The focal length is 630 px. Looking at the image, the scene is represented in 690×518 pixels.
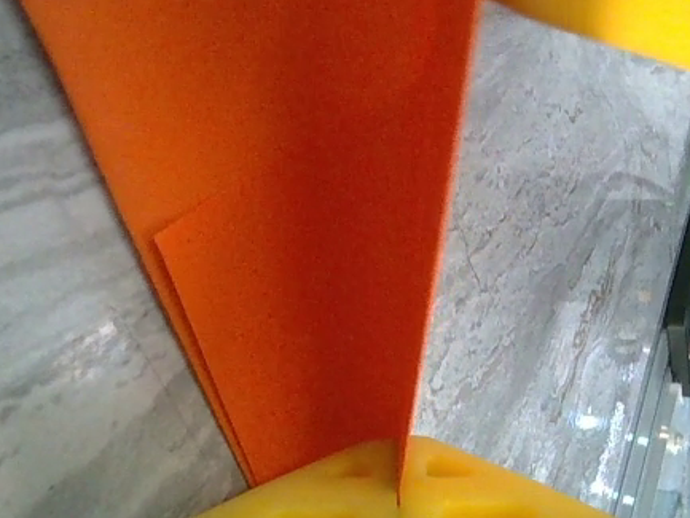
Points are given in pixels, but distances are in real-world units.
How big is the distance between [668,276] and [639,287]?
0.216 ft

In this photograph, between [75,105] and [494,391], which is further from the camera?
[494,391]

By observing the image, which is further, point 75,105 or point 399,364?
point 399,364

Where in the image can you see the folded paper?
(281,142)

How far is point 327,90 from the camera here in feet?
0.245

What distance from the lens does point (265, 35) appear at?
0.231 ft

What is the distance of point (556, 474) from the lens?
18.5 centimetres

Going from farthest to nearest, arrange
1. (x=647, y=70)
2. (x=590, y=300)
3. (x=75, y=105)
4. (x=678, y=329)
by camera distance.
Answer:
(x=678, y=329) → (x=647, y=70) → (x=590, y=300) → (x=75, y=105)

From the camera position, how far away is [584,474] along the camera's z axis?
20.8 cm

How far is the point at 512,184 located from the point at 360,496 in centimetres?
9.5

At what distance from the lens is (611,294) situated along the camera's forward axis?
22.4 cm

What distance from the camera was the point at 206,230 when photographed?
0.237 ft

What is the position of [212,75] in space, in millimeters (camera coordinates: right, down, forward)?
(-14, -20, 69)

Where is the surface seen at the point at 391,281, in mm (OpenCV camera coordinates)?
(6, 3, 81)

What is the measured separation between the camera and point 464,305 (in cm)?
13.1

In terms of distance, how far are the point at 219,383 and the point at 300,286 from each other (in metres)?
0.015

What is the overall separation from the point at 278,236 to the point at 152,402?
2.4 centimetres

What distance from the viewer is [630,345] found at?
25.4 cm
